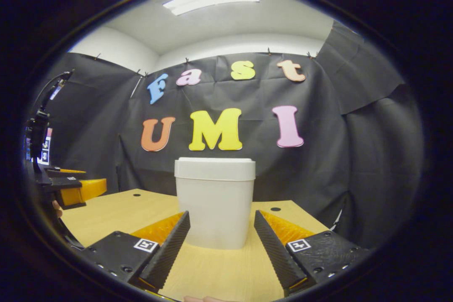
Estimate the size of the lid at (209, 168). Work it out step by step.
Actual size ≈ 18.8 cm
Edges: (175, 168), (254, 170)
Size in pixels = sqrt((254 - 175)^2 + (170 - 168)^2) = 79 px
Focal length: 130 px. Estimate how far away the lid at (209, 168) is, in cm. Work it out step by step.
Distance from the camera = focal length * actual size / size in pixels = 130 * 18.8 / 79 = 30.9 cm
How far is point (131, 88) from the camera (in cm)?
92.0
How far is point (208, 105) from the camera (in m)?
0.89
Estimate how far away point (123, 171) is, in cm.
91.7
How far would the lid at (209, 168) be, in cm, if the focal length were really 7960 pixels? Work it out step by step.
Distance from the camera = focal length * actual size / size in pixels = 7960 * 18.8 / 79 = 1894.3 cm
